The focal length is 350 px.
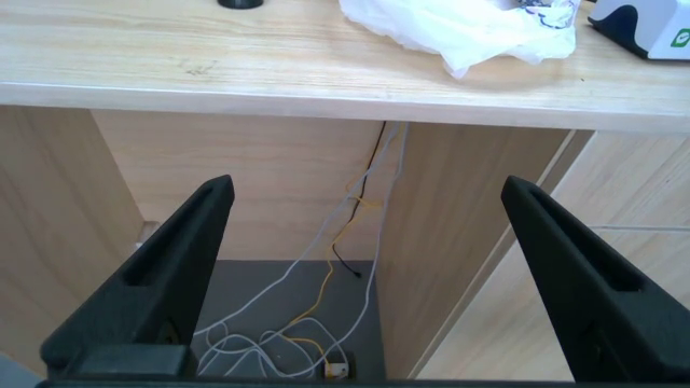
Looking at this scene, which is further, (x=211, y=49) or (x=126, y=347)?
(x=211, y=49)

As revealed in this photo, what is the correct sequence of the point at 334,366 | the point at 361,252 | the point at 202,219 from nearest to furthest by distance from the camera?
the point at 202,219 → the point at 334,366 → the point at 361,252

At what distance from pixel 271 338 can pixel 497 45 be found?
1004 millimetres

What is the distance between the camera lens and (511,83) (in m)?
0.32

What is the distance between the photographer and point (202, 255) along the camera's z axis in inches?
3.99

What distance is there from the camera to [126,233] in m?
0.96

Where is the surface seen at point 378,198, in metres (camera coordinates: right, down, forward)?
(0.105, -0.012, 1.012)

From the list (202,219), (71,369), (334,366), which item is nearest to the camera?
(71,369)

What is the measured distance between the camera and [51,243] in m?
0.68

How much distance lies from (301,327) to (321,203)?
1.289 feet

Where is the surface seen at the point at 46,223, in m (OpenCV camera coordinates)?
(-0.559, 0.037, 0.670)

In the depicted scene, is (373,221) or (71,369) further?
(373,221)

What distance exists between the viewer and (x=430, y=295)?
2.301ft

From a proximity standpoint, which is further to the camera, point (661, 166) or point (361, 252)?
point (361, 252)

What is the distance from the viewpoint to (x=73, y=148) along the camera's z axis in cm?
74.9

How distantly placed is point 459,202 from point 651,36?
0.30 metres

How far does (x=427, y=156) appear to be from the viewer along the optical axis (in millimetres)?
706

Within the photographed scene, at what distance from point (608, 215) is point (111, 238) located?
3.342 ft

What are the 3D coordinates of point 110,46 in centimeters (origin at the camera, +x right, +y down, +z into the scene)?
(-20.8, -14.1, 31.6)

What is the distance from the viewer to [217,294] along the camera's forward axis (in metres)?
1.15

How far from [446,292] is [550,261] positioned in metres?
0.55

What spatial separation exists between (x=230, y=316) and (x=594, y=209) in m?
1.00

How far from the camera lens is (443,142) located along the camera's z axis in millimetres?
628
